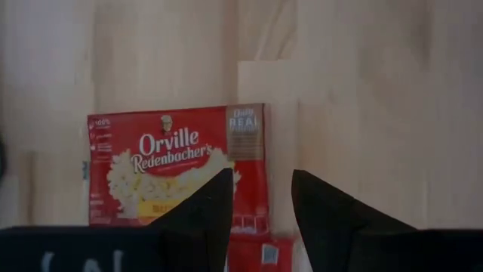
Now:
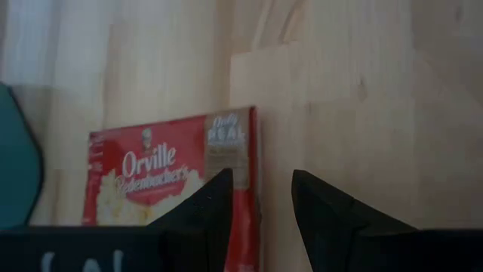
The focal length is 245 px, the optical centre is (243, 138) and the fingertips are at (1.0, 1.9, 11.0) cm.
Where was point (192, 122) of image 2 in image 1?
[214, 111]
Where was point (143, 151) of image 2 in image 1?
[162, 133]
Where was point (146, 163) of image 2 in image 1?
[166, 143]
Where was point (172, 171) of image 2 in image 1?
[195, 149]
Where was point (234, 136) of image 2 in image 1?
[251, 124]
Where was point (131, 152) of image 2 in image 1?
[148, 134]
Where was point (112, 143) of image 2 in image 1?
[122, 126]
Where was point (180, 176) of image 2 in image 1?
[204, 153]
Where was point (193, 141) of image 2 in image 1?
[216, 126]
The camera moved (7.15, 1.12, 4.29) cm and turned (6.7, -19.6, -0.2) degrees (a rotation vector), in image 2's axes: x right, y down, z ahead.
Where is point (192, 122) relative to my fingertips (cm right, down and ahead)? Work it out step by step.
Match in image 1: (214, 111)
Lens distortion: small
With the camera's turn undone = (214, 111) rotated by (-6.7, 19.6, 0.2) degrees = (299, 140)
Parallax in x = 299 - 192 = 107 px
Pixels from centre = 299 - 243 = 56 px
Depth = (focal length · move right - pixels from centre · move ahead) / parallax = (245 · 7.15 - 56 · 4.29) / 107 = (1751.75 - 240.24) / 107 = 1511.51 / 107 = 14.1 cm
Right of the camera = (x - centre x) · depth / focal length = (192 - 243) · 14.1 / 245 = -2.9 cm
Down from the camera = (y - centre y) · depth / focal length = (122 - 138) · 14.1 / 245 = -0.9 cm
From the fingertips = (right, down, depth) - fingertips = (-2.9, -0.9, 14.1) - (1.0, 1.9, 11.0) = (-3.9, -2.8, 3.1) cm
Would closing now pinch that exact spot? no
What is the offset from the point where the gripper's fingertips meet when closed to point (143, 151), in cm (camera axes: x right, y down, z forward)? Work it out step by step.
Match in image 1: (162, 133)
Lens distortion: small
With the camera's turn undone = (162, 133) rotated by (-6.7, 19.6, 0.2) degrees = (248, 161)
Parallax in x = 248 - 143 = 105 px
Pixels from centre = 248 - 243 = 5 px
Depth = (focal length · move right - pixels from centre · move ahead) / parallax = (245 · 7.15 - 5 · 4.29) / 105 = (1751.75 - 21.45) / 105 = 1730.3 / 105 = 16.5 cm
Right of the camera = (x - centre x) · depth / focal length = (143 - 243) · 16.5 / 245 = -6.7 cm
Down from the camera = (y - centre y) · depth / focal length = (151 - 138) · 16.5 / 245 = 0.9 cm
From the fingertips = (right, down, depth) - fingertips = (-6.7, 0.9, 16.5) - (1.0, 1.9, 11.0) = (-7.7, -1.0, 5.5) cm
Would closing now pinch that exact spot? no
